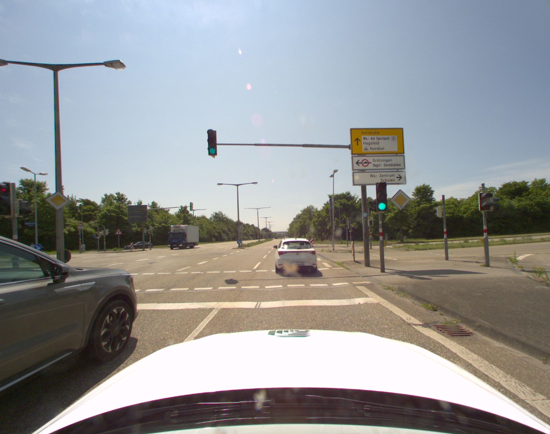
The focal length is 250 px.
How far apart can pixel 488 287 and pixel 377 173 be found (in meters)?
7.00

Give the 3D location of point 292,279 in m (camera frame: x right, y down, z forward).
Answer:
(0.60, 2.20, 8.83)

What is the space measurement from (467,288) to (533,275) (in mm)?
3507

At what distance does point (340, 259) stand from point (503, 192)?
2619 inches

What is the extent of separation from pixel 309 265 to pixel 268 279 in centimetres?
172

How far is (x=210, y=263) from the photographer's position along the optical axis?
15.3m

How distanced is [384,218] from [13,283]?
52.6 metres

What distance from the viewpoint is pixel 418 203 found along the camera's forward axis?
49.4m

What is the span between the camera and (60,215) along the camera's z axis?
43.6m

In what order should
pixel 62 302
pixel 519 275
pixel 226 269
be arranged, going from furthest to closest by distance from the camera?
pixel 226 269, pixel 519 275, pixel 62 302

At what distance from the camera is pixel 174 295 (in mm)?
6728

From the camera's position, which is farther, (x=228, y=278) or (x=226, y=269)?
(x=226, y=269)

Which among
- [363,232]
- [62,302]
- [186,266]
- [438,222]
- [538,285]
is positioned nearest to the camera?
[62,302]

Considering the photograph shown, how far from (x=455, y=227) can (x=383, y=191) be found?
51922 millimetres

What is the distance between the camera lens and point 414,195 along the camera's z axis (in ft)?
169

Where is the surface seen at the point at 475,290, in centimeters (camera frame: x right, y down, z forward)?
(470, 170, 567)

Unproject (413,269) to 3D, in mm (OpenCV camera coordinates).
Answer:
(5639, 2113, 10004)

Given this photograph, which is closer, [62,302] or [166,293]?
[62,302]

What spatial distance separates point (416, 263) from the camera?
11.9 m

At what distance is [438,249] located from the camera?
70.7 ft

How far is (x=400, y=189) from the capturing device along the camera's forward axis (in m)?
9.82

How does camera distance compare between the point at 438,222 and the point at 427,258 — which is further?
the point at 438,222

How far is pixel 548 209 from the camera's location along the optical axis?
4860 cm
